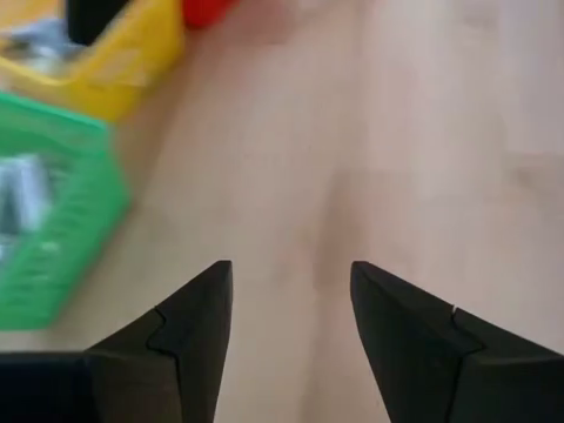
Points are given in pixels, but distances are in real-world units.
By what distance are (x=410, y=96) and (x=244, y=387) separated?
19.3 centimetres

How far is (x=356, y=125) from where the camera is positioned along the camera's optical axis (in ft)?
0.78

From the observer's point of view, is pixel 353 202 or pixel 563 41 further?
pixel 563 41

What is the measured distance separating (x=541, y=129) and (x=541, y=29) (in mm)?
84

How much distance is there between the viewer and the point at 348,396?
167mm

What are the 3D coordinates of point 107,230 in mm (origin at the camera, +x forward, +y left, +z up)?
(213, 101, -11)

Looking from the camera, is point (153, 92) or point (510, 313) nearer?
point (510, 313)

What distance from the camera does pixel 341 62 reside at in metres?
0.26

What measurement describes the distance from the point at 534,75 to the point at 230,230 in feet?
0.68

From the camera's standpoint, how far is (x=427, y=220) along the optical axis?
0.20m

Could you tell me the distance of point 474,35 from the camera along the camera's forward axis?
26.1cm

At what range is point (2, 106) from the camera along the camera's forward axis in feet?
0.68

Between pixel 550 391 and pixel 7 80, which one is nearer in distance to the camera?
pixel 550 391

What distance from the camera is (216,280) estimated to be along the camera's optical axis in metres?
0.09

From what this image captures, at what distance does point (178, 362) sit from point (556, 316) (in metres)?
0.18

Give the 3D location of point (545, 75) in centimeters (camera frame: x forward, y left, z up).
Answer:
(23.9, -15.9, 8.2)

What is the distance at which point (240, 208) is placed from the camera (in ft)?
0.71

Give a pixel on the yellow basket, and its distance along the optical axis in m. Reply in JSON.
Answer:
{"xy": [39, 42], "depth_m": 0.266}
